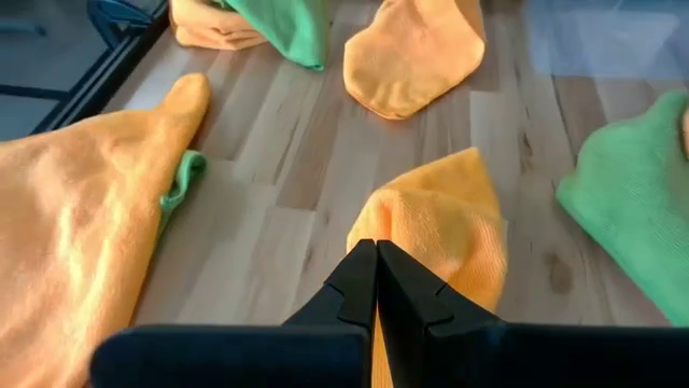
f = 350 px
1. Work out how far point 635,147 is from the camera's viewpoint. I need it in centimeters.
About 26.7 cm
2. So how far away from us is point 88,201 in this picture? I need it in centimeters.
About 28.6 cm
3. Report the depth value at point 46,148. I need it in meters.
About 0.301 m
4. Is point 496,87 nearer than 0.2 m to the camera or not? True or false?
False
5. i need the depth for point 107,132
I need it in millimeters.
About 318 mm
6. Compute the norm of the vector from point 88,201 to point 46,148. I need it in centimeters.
About 6.8 cm
